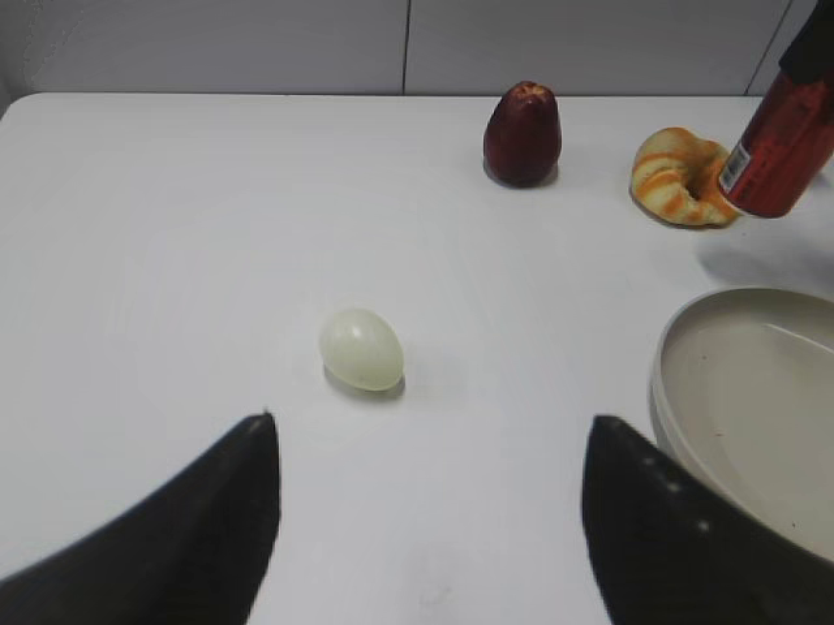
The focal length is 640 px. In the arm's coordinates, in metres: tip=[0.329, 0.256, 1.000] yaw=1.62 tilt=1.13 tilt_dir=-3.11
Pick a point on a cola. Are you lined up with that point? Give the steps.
Cola: pixel (782, 143)
Going straight down, the gripper lands: below the picture
Gap right in the picture ≈ 0.225 m
Gap up in the picture ≈ 0.288 m
Picture right, in the arm's axes = (cos(yaw), sin(yaw)) = (cos(1.62), sin(1.62)) = (-0.049, 0.999)
Picture up, in the arm's axes = (-sin(yaw), cos(yaw)) = (-0.999, -0.049)
Move = gap right × picture right + gap up × picture up = 0.225 × (-0.049, 0.999) + 0.288 × (-0.999, -0.049) = (-0.299, 0.211) m
Target = tip + move = (0.329, 0.256) + (-0.299, 0.211) = (0.030, 0.467) m
Length of the move = √((-0.299)² + 0.211²) = 0.366 m
Lined up (within 0.02 m)? 0.366 ≥ 0.02, so no
